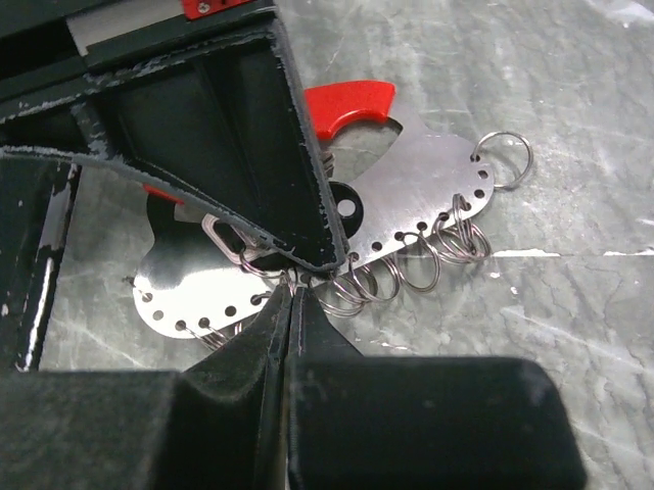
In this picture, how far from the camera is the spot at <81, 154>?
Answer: Roughly 12.7 cm
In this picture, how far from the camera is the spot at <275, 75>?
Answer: Roughly 12.2 cm
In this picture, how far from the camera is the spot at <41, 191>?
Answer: Roughly 21.8 cm
